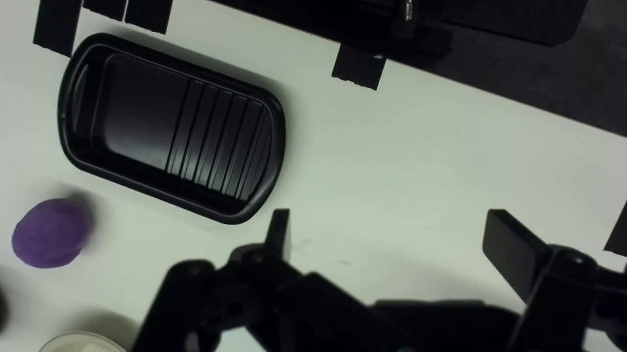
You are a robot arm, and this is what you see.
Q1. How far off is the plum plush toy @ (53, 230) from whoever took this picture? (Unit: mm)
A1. About 405mm from the camera.

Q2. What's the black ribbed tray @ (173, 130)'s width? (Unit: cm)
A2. 15.2cm wide.

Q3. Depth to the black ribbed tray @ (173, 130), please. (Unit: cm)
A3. Depth: 41.3cm.

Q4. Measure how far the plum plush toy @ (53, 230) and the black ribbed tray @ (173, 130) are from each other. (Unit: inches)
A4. They're about 6.9in apart.

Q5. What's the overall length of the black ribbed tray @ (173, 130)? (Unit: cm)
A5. 25.8cm end to end.

